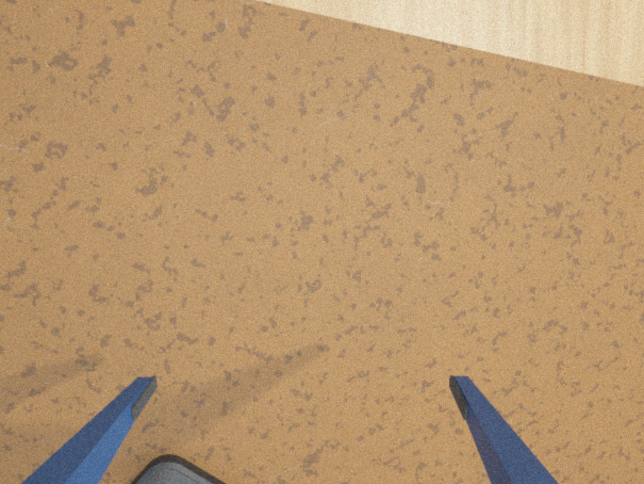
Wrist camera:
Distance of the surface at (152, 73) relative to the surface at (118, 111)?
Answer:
0.7 in
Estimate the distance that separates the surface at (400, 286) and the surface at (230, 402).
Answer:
3.6 in
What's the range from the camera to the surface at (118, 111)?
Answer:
6.6 in
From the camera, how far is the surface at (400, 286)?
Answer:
8.2 in
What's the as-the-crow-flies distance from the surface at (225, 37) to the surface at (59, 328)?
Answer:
5.0 in
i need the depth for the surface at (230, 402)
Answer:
8.0 in
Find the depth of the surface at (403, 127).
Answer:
7.5 in
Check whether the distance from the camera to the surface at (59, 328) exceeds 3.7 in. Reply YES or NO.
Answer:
YES
